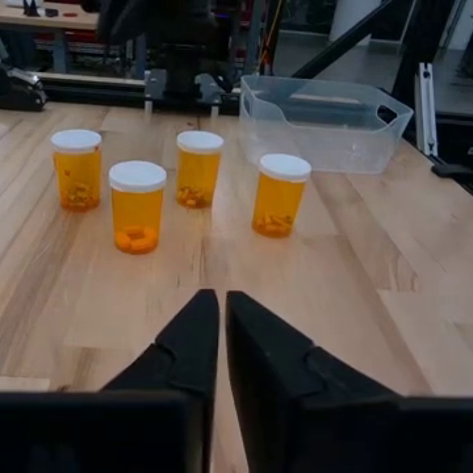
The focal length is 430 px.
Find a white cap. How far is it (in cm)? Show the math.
Pixel: (138, 176)
Opposite edges: (109, 176), (166, 176)
Apparent size = 166 - 109 = 57 px
Real size ~ 4.5 cm
Depth = focal length * real size / apparent size = 430 * 4.5 / 57 = 33.9 cm
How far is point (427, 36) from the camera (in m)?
0.656
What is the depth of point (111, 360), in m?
0.269
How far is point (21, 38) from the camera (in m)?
3.307
